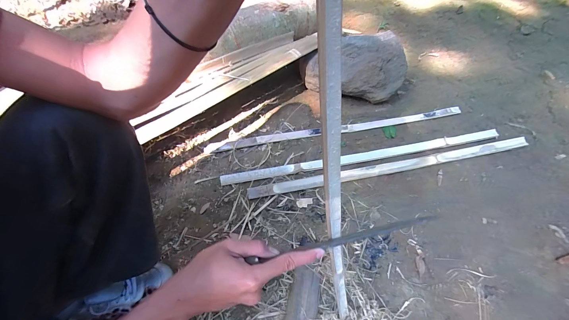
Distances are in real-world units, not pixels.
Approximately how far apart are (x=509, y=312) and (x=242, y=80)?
835 millimetres

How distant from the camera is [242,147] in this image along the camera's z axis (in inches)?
30.93

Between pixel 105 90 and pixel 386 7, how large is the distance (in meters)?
1.57

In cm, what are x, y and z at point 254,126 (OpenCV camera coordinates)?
(-10.2, -11.3, 84.8)

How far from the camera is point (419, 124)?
2.825ft

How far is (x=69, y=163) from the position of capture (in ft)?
0.86

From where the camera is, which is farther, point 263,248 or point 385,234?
point 385,234

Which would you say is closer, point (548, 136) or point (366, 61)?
point (366, 61)

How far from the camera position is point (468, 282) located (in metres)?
0.59

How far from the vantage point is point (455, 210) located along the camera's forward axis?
693 mm

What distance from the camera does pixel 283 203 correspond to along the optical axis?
2.263 feet

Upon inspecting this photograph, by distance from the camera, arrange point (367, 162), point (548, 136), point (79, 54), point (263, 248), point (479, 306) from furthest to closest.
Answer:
point (548, 136) → point (367, 162) → point (479, 306) → point (263, 248) → point (79, 54)

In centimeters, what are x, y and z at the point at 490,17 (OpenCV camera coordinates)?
(115.1, -79.8, 140.8)

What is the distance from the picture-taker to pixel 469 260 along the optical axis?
2.035ft

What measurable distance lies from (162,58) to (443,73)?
117.0 centimetres

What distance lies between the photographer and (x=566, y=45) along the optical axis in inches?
47.53

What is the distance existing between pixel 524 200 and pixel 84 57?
3.265ft

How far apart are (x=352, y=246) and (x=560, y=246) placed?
0.52m

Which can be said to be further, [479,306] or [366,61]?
[366,61]

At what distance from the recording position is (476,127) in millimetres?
858

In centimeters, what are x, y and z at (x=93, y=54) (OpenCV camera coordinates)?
(-18.2, -10.1, 24.0)

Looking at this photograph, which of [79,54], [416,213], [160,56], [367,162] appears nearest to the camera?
[160,56]

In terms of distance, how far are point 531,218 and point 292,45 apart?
0.82 m
